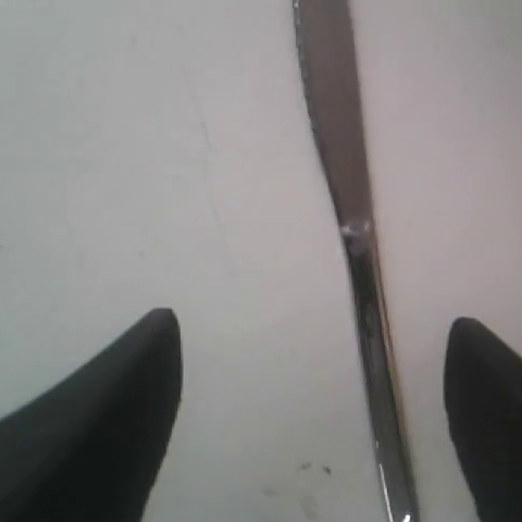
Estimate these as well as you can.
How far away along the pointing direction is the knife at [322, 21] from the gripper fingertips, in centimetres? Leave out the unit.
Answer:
9.2
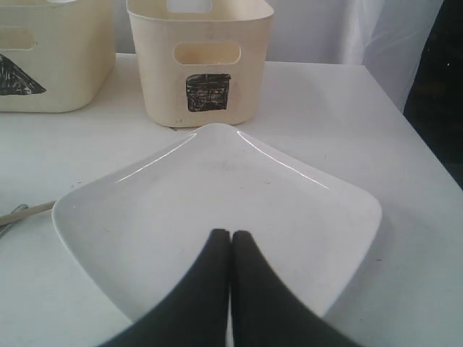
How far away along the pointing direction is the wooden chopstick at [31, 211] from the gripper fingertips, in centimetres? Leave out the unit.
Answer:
21.5
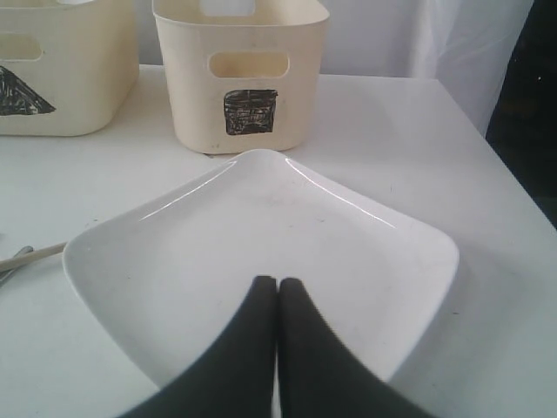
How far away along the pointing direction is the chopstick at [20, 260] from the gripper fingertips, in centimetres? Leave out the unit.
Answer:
20.7
